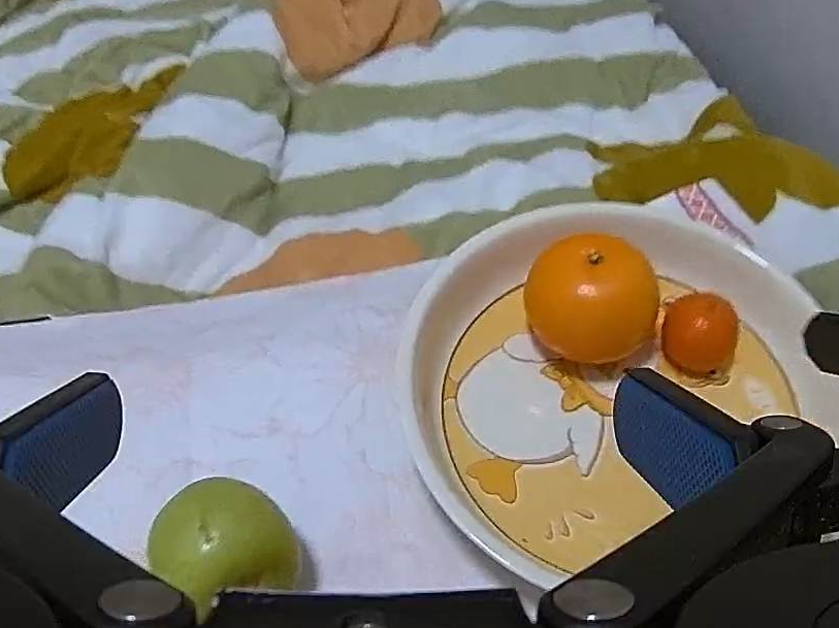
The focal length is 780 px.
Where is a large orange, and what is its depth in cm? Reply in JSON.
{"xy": [593, 288], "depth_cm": 30.6}
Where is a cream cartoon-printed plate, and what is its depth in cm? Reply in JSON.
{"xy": [519, 460], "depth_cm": 29.3}
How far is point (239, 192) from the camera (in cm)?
66.4
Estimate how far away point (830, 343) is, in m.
0.195
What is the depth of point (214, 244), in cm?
62.4
